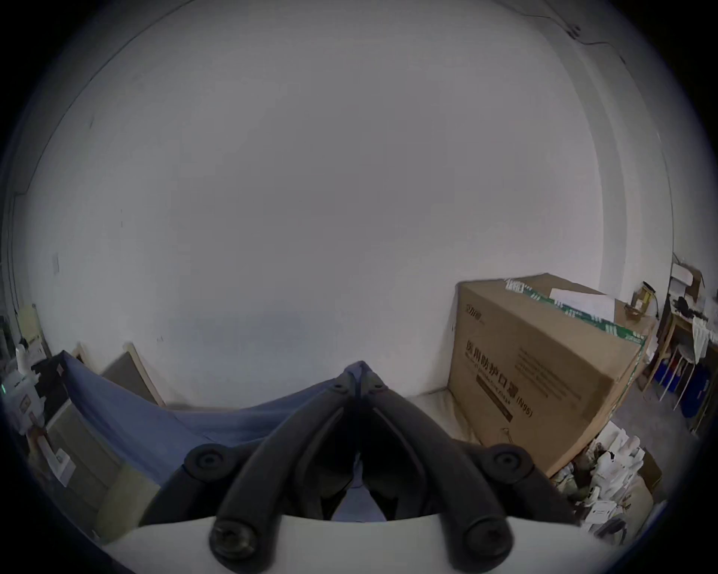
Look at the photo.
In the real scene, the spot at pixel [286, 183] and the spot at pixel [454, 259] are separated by 0.59 metres, point to point.
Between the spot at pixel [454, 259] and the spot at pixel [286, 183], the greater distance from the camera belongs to the spot at pixel [454, 259].
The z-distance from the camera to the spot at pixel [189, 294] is 0.61 metres.
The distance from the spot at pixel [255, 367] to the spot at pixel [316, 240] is 0.53 metres.
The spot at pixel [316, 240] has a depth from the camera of 0.61 metres.
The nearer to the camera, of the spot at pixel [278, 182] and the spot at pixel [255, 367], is the spot at pixel [278, 182].
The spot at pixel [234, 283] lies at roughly 0.62 metres from the camera.
